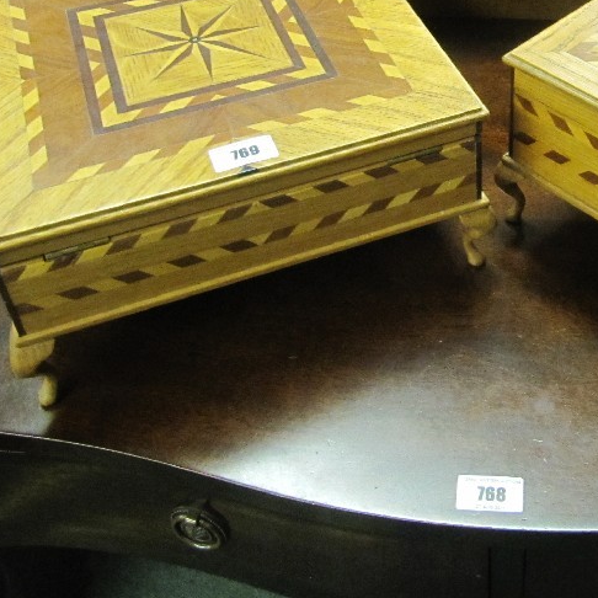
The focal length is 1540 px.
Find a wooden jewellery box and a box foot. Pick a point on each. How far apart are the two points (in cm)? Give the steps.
Wooden jewellery box: pixel (203, 122), depth ≈ 85.3 cm
Box foot: pixel (35, 367), depth ≈ 85.7 cm
Difference across the image ≈ 16.5 cm
Depth difference = 85.7 − 85.3 = 0.4 cm
Total distance = √(difference across the image² + depth difference²) = √(16.5² + 0.4²) = 16.5 cm
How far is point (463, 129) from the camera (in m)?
0.873
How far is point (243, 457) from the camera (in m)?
0.857
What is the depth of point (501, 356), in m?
0.914
